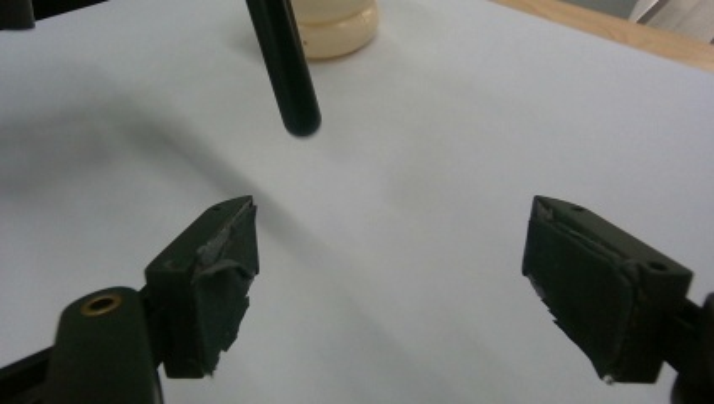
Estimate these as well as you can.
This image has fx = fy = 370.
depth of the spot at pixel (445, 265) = 190 mm
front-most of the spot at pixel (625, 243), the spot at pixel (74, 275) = the spot at pixel (625, 243)
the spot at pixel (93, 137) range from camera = 268 mm
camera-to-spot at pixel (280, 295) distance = 183 mm
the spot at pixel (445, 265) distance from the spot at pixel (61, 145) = 281 mm
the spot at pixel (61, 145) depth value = 264 mm
